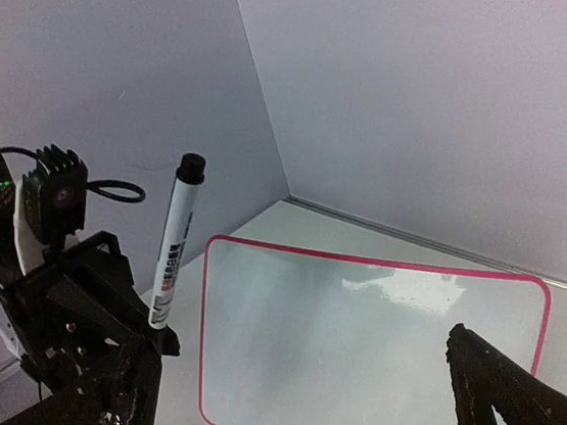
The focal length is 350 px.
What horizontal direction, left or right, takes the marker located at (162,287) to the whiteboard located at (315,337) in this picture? right
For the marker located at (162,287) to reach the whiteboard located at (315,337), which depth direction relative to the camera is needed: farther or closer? farther
